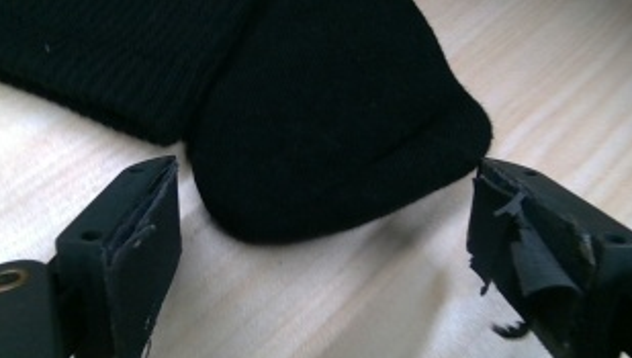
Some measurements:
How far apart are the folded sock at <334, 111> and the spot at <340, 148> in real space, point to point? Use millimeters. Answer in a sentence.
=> The folded sock at <334, 111> and the spot at <340, 148> are 11 millimeters apart.
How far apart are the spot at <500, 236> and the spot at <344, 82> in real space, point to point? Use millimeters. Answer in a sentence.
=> The spot at <500, 236> and the spot at <344, 82> are 61 millimeters apart.
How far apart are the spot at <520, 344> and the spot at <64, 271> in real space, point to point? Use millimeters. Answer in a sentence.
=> The spot at <520, 344> and the spot at <64, 271> are 102 millimeters apart.
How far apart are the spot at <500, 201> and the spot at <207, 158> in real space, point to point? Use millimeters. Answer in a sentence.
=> The spot at <500, 201> and the spot at <207, 158> are 68 millimeters apart.
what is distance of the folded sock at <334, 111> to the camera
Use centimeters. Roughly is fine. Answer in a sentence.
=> In camera coordinates, the folded sock at <334, 111> has a depth of 12 centimeters.
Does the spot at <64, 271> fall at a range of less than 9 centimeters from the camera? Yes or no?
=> yes
